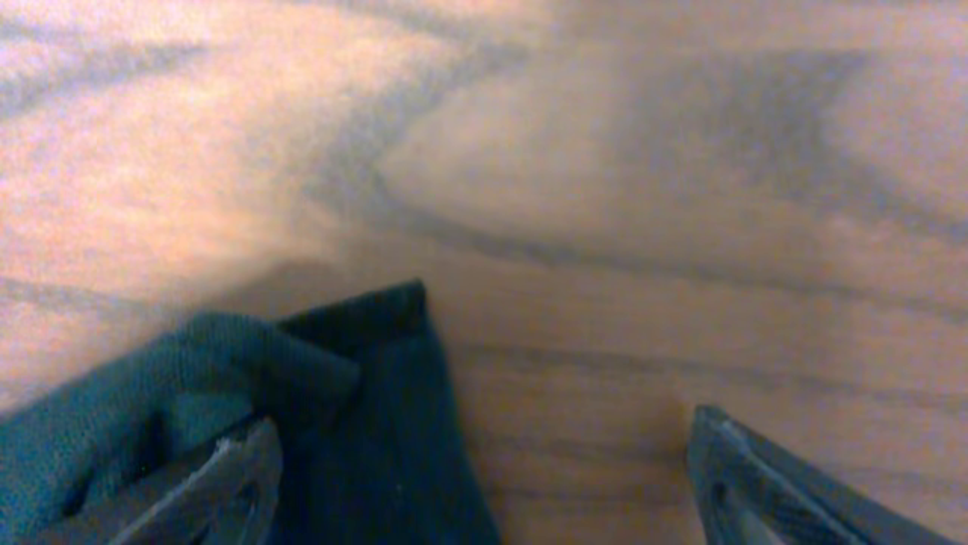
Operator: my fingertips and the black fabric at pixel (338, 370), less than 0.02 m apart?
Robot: nope
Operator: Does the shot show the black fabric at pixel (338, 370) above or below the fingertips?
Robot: above
